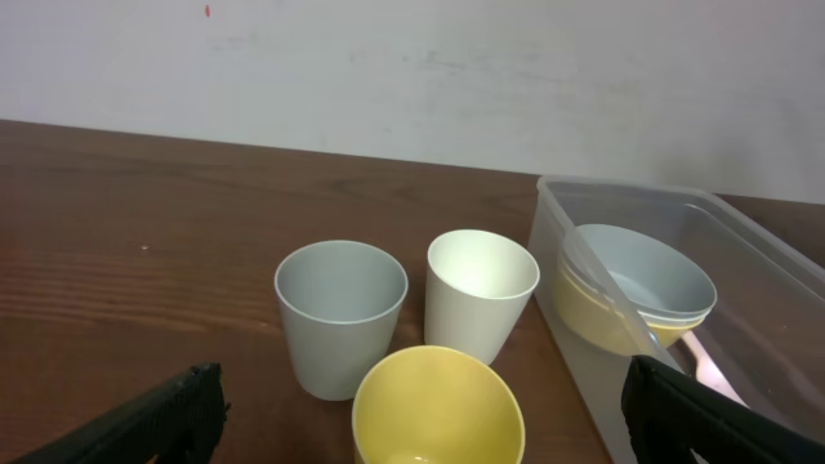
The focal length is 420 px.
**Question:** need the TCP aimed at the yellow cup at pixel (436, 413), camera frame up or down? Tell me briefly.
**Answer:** Down from the camera's view.

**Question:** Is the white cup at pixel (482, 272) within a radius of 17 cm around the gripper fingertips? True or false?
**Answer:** false

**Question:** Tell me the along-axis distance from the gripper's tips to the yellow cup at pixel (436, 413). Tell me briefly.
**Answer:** 8.9 cm from the fingertips.

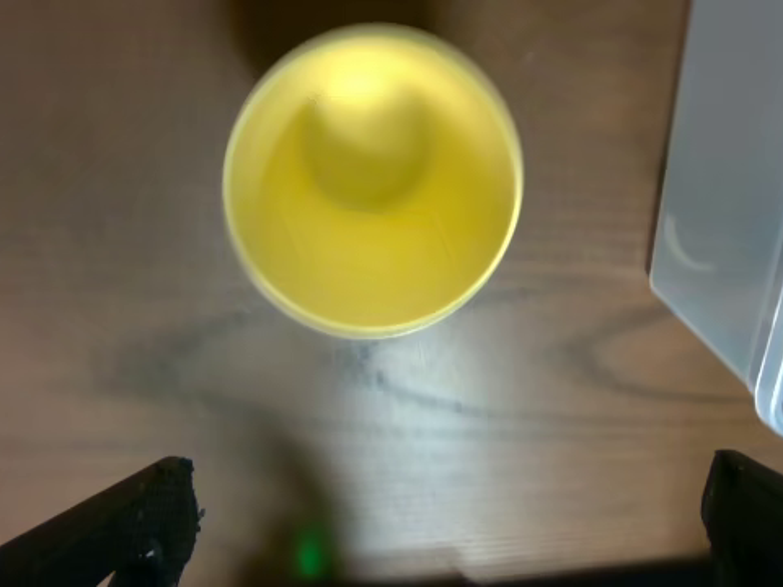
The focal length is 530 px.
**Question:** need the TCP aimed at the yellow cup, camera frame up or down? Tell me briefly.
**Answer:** Up from the camera's view.

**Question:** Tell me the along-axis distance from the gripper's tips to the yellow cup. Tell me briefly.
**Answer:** 13.8 cm from the fingertips.

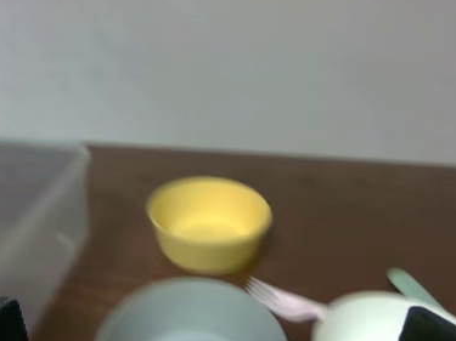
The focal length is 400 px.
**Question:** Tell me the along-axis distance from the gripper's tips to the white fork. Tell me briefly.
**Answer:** 19.6 cm from the fingertips.

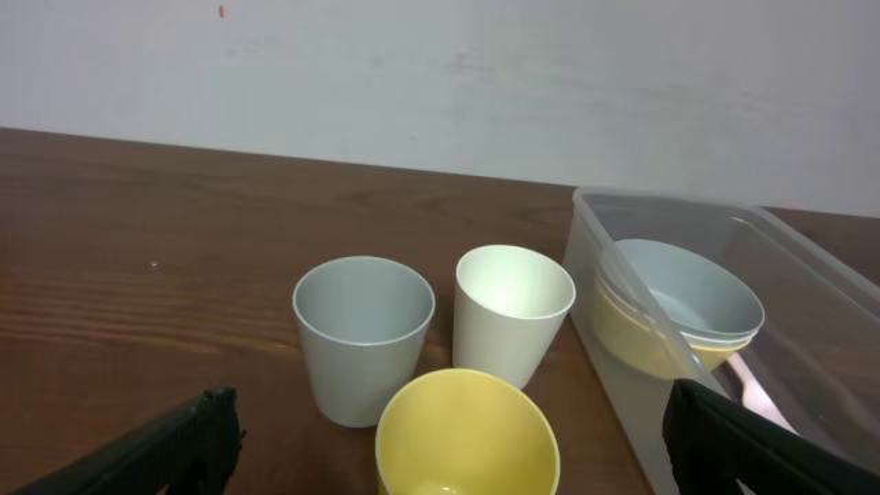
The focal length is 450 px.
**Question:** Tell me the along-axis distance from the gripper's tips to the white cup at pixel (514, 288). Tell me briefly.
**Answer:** 20.6 cm from the fingertips.

